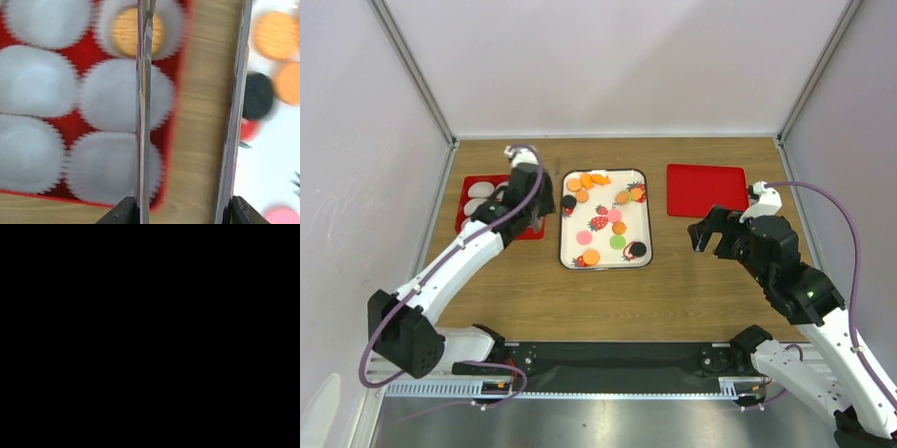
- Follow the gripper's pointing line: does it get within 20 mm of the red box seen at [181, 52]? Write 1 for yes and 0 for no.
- 0
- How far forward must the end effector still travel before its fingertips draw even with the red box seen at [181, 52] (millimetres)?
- Approx. 193 mm.
